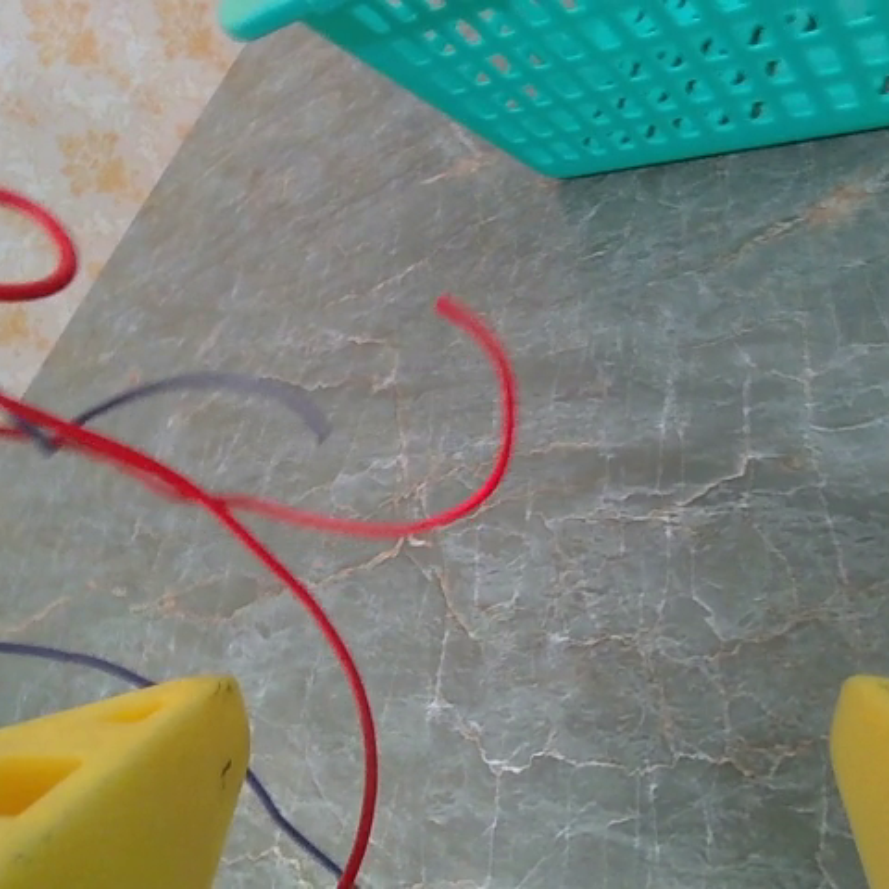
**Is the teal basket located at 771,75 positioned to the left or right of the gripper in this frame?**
Right for the teal basket located at 771,75.

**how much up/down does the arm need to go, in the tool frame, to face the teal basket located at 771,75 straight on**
Approximately 75 mm up.

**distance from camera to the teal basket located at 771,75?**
Around 169 mm.

